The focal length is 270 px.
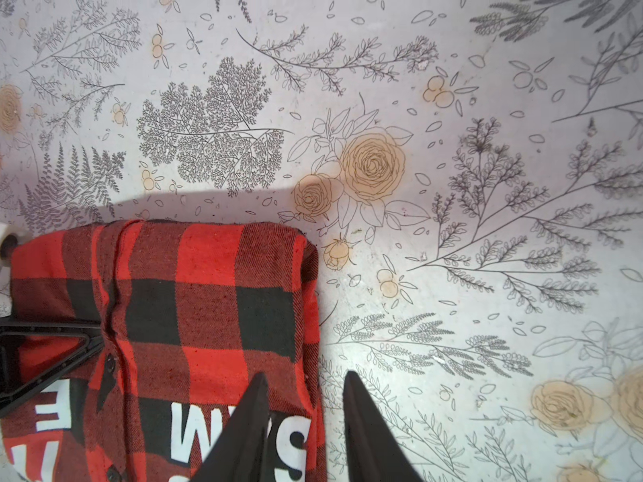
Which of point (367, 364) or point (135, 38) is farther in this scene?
point (135, 38)

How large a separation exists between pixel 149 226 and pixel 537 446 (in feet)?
0.848

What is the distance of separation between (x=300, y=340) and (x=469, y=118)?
14.7 centimetres

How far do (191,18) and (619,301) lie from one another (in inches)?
12.12

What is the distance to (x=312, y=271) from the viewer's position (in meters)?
0.172

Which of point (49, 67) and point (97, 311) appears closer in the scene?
point (97, 311)

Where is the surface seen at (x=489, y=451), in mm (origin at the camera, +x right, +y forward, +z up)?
(98, 167, -115)

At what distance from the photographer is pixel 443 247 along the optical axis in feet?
0.535

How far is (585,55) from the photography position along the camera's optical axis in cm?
13.8

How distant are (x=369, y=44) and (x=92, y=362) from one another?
273 millimetres

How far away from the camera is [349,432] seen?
87mm

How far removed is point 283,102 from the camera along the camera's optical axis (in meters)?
0.179

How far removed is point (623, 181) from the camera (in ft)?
0.458

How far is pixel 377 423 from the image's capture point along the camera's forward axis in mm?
72

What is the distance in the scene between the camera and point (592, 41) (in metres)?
0.137

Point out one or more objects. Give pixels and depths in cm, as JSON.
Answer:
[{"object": "floral table cover", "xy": [467, 209], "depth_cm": 15.8}]

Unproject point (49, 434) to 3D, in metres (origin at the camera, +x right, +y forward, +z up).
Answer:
(-0.197, 0.187, -0.131)

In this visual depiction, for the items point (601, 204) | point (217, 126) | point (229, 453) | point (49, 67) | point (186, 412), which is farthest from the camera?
point (49, 67)
